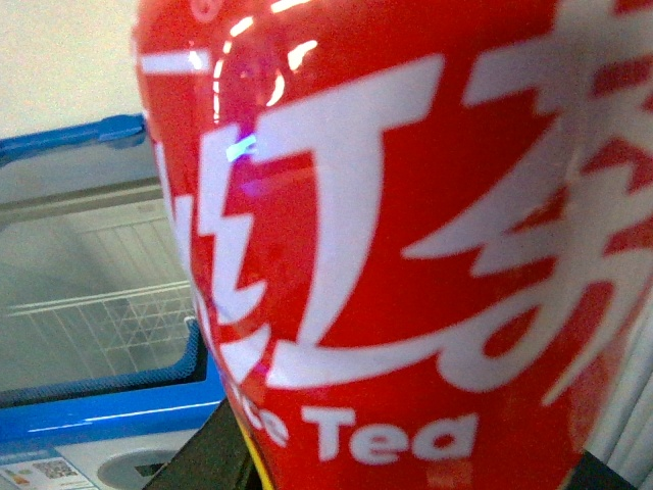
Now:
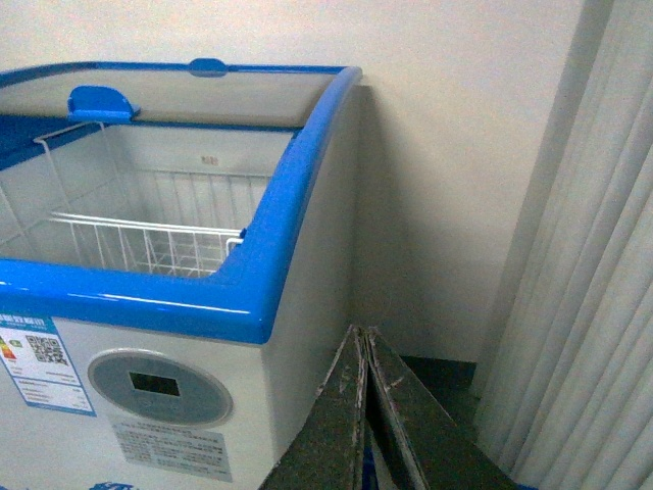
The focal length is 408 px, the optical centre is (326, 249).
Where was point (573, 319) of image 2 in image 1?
hidden
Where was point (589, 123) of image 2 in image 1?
hidden
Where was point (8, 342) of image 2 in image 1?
[18, 472]
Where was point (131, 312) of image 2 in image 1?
[122, 427]
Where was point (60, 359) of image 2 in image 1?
[70, 472]
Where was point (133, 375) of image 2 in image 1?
[138, 468]
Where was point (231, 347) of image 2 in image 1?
hidden
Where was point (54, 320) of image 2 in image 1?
[55, 447]
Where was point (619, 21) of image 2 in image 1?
hidden
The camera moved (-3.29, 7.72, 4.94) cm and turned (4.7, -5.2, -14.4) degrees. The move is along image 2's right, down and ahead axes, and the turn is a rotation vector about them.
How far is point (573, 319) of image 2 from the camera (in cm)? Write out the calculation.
Same point in image 1: hidden, so can't triangulate
Depth ≈ 54.4 cm
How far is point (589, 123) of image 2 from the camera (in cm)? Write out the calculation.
Same point in image 1: hidden, so can't triangulate
Depth ≈ 51.4 cm
